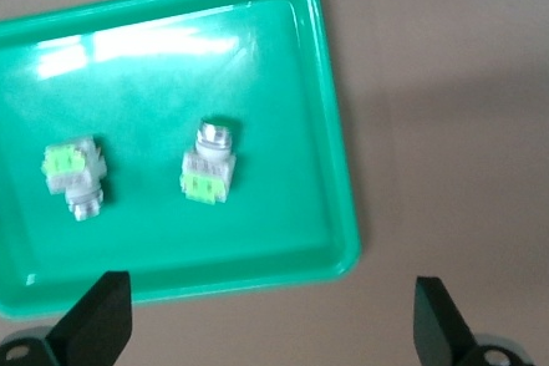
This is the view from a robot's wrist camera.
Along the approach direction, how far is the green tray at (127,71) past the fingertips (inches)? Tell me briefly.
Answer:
The axial distance from the jaws to the green tray at (127,71) is 9.4 inches.
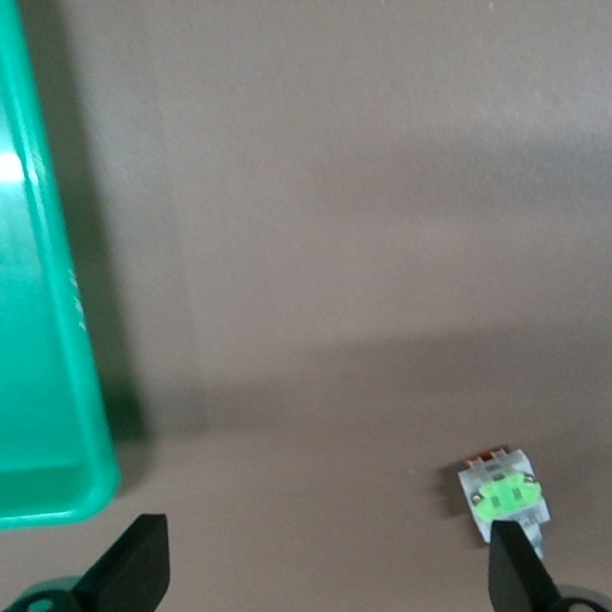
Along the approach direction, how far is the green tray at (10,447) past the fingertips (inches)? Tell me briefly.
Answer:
The axial distance from the jaws to the green tray at (10,447) is 4.6 inches.
